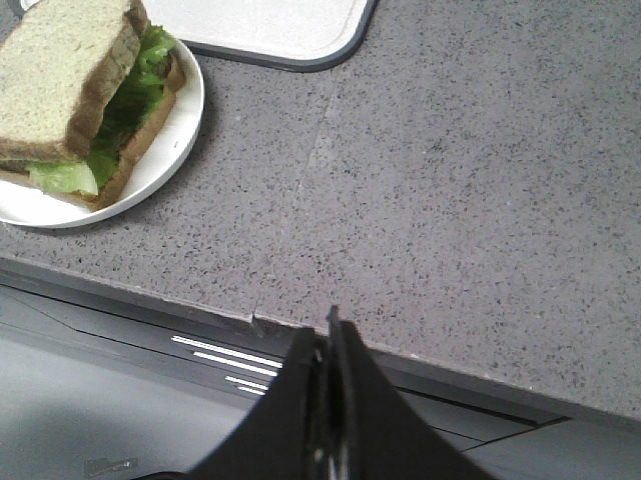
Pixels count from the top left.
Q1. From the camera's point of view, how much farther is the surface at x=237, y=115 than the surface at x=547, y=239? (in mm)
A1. 64

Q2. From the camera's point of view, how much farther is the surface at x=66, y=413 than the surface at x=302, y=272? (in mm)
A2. 758

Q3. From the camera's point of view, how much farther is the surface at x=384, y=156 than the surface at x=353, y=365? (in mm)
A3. 246

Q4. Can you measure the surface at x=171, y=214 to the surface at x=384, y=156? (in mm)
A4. 149

